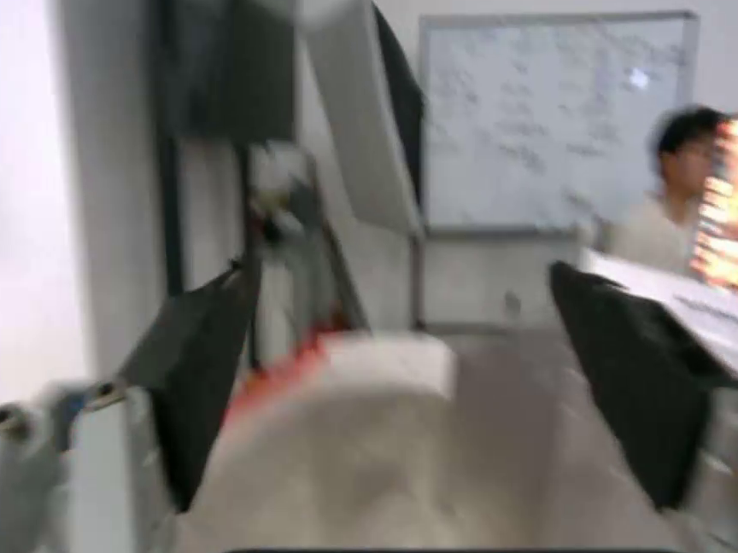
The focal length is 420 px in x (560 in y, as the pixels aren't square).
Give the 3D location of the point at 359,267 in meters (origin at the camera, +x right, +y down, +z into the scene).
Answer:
(-0.069, -0.042, 2.928)

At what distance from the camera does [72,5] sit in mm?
686

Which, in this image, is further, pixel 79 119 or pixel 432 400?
pixel 79 119

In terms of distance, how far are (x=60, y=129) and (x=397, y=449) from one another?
67.9 centimetres

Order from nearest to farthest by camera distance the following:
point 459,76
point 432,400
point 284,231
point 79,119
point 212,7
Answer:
point 432,400 < point 79,119 < point 212,7 < point 284,231 < point 459,76

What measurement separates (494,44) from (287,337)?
72.87 inches

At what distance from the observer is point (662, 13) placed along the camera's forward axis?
2.551 metres

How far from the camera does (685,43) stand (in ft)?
8.536

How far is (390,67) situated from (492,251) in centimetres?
167.9

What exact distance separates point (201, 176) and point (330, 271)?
1571mm

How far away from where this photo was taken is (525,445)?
33.7cm

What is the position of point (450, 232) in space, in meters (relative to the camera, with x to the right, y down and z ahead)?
(0.537, -0.214, 2.772)

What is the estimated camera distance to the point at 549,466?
34.2 centimetres

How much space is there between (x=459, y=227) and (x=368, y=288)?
69.4cm

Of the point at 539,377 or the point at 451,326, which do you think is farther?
the point at 451,326

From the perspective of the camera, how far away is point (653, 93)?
2.671m

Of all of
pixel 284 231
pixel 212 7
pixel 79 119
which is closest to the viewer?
pixel 79 119

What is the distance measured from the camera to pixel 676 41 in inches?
102.57

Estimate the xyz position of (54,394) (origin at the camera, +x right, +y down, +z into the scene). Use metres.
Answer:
(-0.540, 0.152, 0.718)

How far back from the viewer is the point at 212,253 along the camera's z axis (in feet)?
4.249

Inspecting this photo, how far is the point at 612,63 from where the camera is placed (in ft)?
8.623

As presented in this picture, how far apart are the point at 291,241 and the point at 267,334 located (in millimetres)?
378

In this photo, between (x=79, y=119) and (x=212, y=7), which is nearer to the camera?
(x=79, y=119)
